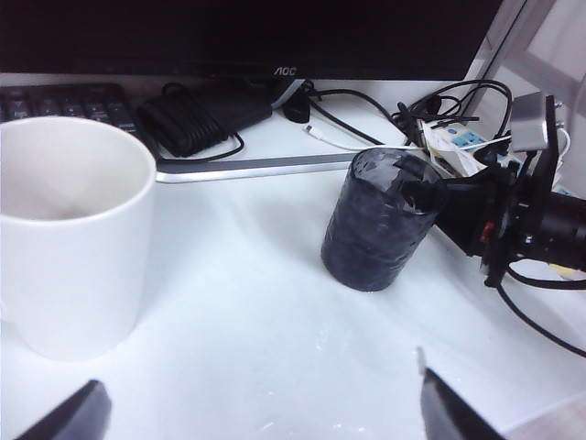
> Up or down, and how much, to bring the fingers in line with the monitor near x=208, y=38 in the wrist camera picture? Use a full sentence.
To line the gripper up with the monitor near x=208, y=38 in its own frame, it must move 42 mm up.
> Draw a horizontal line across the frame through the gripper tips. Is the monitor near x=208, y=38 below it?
No.
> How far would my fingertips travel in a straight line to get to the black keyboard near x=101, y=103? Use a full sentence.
The distance from the fingertips to the black keyboard near x=101, y=103 is 397 mm.
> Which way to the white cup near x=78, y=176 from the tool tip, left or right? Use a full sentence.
In the photo, the white cup near x=78, y=176 is found to the left of the gripper.
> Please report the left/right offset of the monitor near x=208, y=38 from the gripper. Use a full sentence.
The lateral move that lines the hand up with the monitor near x=208, y=38 is 74 mm left.
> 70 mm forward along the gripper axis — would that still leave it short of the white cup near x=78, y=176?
Yes.
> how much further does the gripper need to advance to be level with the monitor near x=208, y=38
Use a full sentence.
Along the gripper's pointing direction, the monitor near x=208, y=38 lies ahead of the fingertips by 327 mm.
